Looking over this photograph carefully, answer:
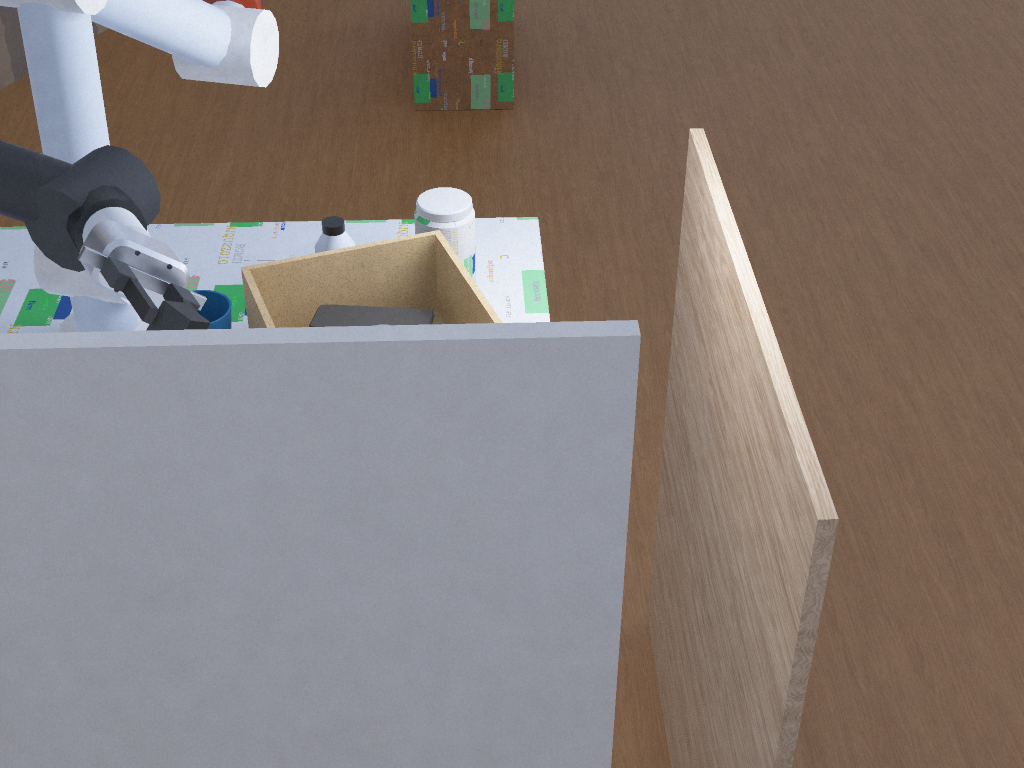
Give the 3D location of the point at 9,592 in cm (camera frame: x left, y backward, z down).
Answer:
(40.4, -111.9, 16.8)

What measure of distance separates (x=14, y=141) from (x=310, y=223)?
99.51 inches

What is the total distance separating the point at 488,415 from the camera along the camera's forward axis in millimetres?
1034

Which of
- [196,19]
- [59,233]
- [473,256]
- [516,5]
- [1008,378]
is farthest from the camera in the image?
[516,5]

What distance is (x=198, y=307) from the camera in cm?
127.3

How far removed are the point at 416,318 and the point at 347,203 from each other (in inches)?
88.61

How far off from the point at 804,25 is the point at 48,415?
4395mm

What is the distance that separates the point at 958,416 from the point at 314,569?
231.9 centimetres

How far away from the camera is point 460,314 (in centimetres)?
176.0

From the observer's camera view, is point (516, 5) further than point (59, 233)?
Yes

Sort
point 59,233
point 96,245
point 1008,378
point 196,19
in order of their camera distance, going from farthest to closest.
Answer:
point 1008,378
point 196,19
point 59,233
point 96,245

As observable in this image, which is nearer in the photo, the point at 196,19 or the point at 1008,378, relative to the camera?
the point at 196,19

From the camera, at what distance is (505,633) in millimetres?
1171

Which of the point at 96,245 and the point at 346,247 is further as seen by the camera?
the point at 346,247

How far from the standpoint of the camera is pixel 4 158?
1365 mm

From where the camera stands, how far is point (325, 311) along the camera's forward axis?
1743mm

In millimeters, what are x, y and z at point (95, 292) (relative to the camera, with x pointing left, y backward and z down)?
(504, -1685, -111)

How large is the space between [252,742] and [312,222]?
99.4 cm

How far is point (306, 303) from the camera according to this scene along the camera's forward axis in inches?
70.10

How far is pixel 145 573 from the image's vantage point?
111.3 cm

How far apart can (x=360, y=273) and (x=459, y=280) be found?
0.461 feet

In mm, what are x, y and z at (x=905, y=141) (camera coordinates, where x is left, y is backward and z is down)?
(-1197, -4234, -738)

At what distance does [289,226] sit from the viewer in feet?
6.722
